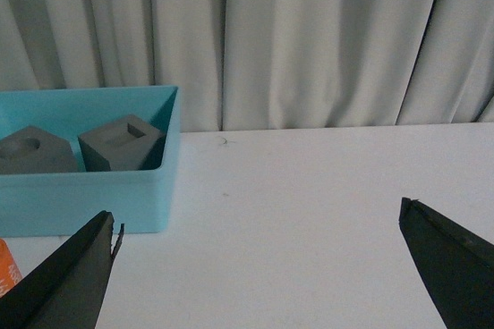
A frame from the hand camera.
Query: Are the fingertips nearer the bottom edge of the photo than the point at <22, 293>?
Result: No.
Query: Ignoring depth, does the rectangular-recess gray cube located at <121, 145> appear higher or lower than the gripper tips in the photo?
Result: Higher.
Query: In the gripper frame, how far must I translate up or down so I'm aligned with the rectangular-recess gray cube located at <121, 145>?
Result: Down 18 centimetres.
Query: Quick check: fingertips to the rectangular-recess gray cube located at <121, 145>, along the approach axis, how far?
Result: 33 centimetres.
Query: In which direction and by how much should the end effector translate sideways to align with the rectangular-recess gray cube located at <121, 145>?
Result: Left 13 centimetres.
